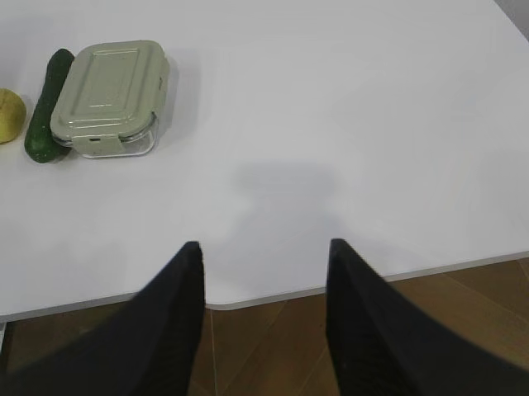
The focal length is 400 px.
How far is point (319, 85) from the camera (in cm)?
48.0
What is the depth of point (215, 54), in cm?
52.4
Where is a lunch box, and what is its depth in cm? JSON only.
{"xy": [110, 94], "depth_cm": 41.0}
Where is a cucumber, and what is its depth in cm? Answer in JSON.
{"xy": [49, 108], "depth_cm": 43.5}
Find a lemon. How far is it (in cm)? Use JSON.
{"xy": [9, 115], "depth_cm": 45.0}
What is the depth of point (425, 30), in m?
0.522
